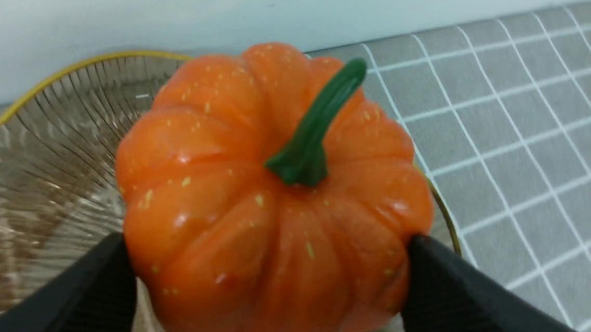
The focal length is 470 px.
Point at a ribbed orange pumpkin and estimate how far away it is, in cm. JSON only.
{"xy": [268, 189], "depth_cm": 9.9}
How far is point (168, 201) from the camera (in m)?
0.09
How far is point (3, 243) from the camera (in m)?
0.21
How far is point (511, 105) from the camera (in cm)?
37.5
